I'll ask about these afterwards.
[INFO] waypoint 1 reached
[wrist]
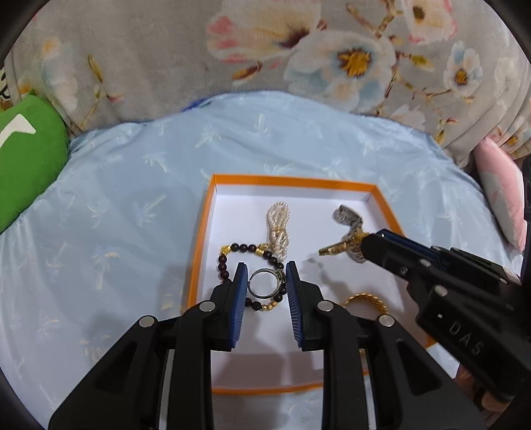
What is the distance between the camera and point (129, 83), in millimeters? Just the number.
249
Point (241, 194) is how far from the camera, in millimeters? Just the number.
236
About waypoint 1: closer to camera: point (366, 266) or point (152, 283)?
point (152, 283)
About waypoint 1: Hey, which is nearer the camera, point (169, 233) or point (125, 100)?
point (169, 233)
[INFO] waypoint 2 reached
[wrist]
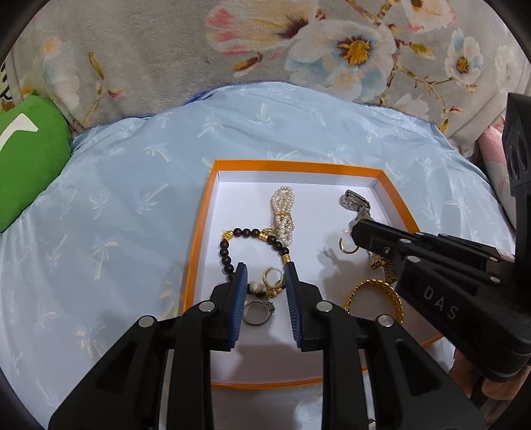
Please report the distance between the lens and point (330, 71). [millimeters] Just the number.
294
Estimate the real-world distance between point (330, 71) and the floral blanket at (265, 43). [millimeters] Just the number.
130
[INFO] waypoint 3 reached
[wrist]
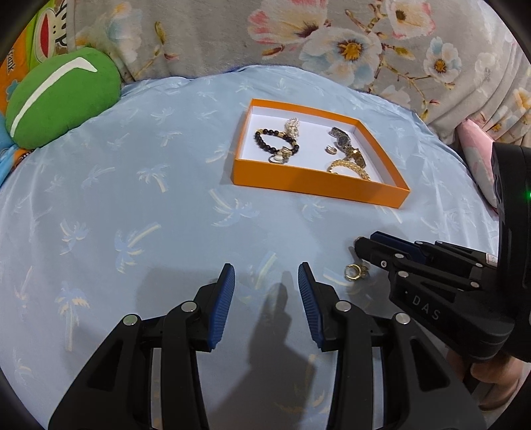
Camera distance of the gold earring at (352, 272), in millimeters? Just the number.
154
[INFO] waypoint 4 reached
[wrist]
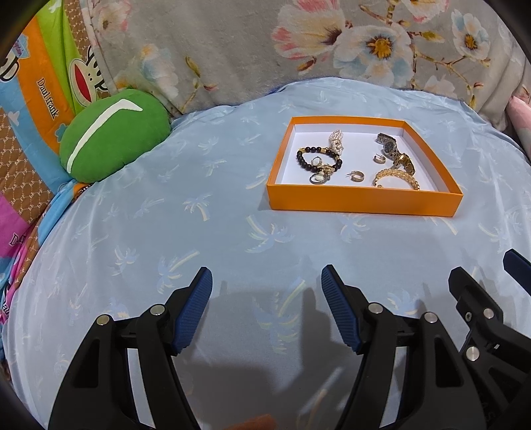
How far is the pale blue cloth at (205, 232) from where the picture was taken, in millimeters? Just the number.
200
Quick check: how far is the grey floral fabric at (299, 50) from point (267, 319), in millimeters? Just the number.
523
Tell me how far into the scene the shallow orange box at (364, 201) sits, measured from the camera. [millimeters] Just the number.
170
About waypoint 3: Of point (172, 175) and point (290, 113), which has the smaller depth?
point (172, 175)
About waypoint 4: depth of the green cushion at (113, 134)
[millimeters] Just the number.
388
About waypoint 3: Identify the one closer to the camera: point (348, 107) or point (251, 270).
point (251, 270)
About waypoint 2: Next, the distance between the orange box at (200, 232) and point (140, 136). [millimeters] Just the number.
232
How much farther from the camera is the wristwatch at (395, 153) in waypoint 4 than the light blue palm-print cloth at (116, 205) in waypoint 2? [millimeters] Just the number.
40
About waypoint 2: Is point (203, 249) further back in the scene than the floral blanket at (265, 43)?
no
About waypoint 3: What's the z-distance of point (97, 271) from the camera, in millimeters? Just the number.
116
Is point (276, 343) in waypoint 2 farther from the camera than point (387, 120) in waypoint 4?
no
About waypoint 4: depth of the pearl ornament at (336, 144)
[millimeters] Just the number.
269
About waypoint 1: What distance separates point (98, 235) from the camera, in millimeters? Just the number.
176
